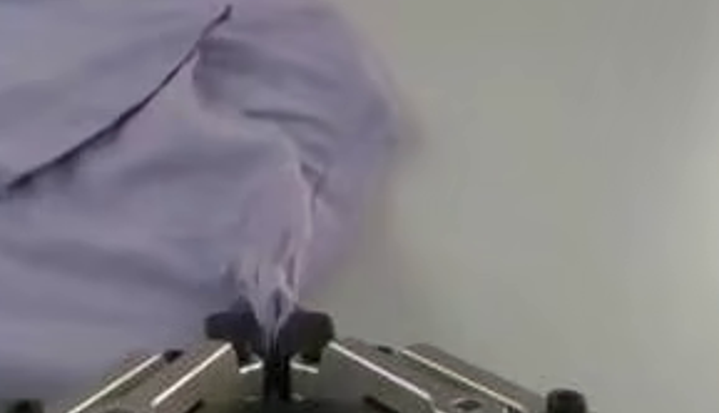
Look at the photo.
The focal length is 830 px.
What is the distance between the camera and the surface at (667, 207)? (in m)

0.318 meters

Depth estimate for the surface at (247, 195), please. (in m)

0.285 meters

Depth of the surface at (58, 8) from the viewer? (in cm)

39.7 centimeters

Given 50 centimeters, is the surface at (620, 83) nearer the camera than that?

yes

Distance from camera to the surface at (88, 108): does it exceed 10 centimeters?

yes

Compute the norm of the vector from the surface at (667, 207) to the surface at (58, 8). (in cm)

29.2 centimeters

